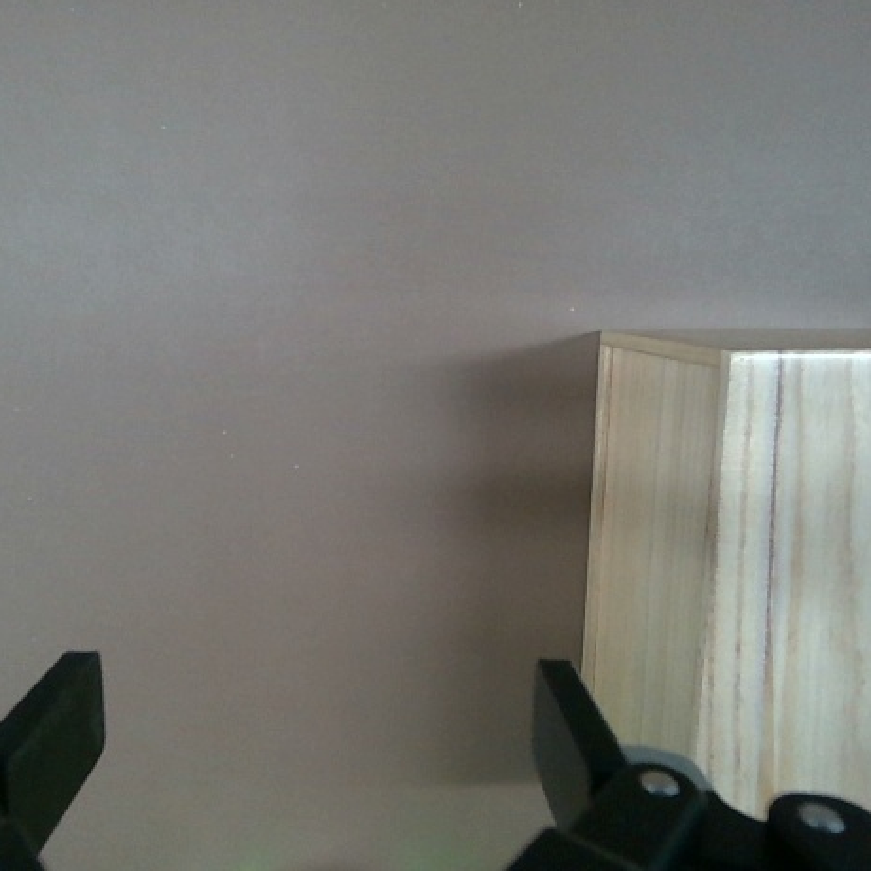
(1) Going 49 cm along the direction the fingers point: short of the box near [777, 568] still? Format: JSON
Solution: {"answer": false}
(2) Horizontal alignment with the box near [777, 568] requires moving which way, left or right? Format: JSON
Solution: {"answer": "right"}
